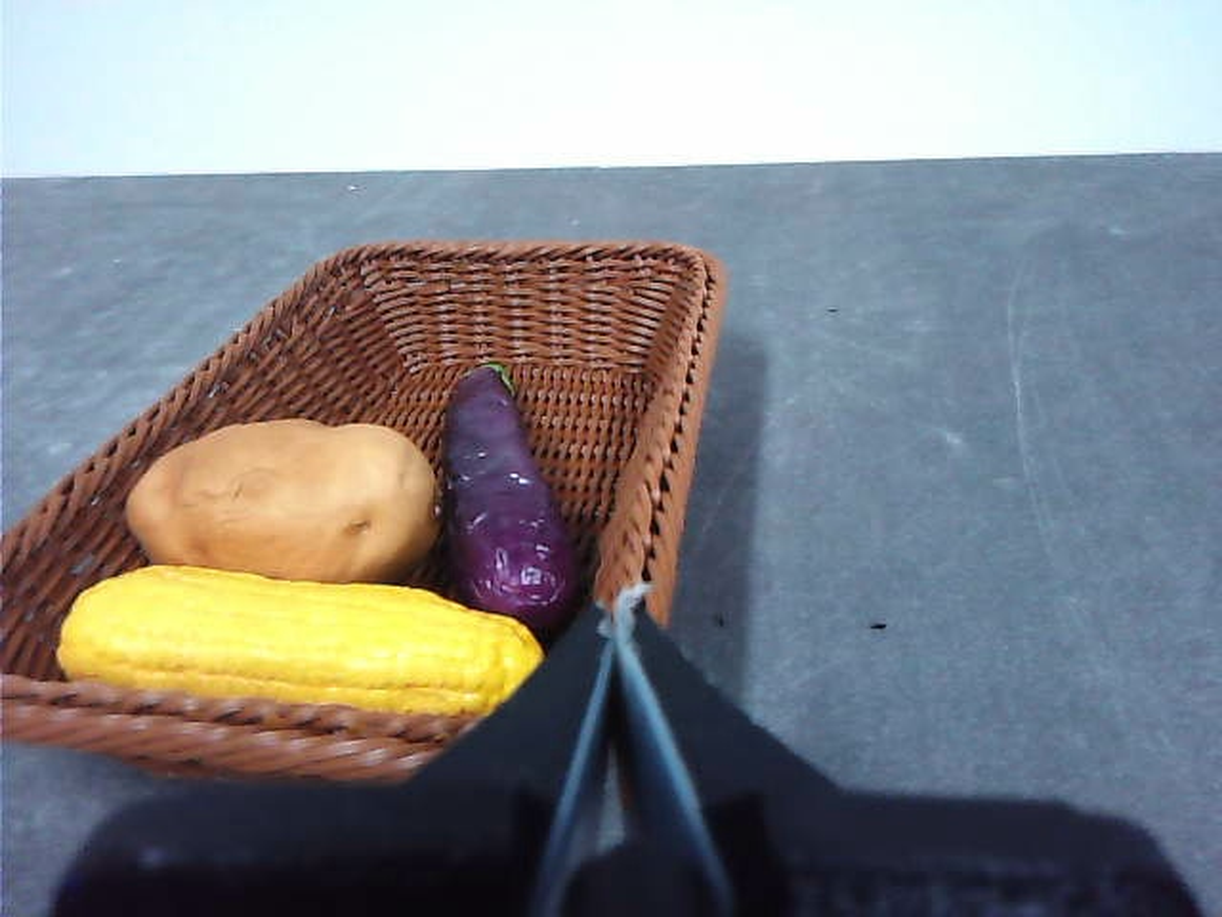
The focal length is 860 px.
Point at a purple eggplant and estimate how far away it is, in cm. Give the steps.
Pixel: (506, 535)
Opposite edges: (445, 526), (549, 489)
Apparent size = √((549 - 445)² + (526 - 489)²) = 110 px
Actual size ≈ 3.4 cm
Distance from the camera = focal length × actual size / apparent size = 860 × 3.4 / 110 = 26.6 cm
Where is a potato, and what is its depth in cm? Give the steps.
Pixel: (277, 497)
Opposite edges: (133, 490), (436, 509)
Apparent size = √((436 - 133)² + (509 - 490)²) = 304 px
Actual size ≈ 8.8 cm
Distance from the camera = focal length × actual size / apparent size = 860 × 8.8 / 304 = 24.9 cm
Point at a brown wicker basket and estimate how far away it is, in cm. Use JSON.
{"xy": [600, 325], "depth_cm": 40.9}
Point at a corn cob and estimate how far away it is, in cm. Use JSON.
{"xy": [201, 631], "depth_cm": 22.6}
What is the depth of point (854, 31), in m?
0.647
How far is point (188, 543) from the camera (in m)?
0.250
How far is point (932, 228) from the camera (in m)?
0.570
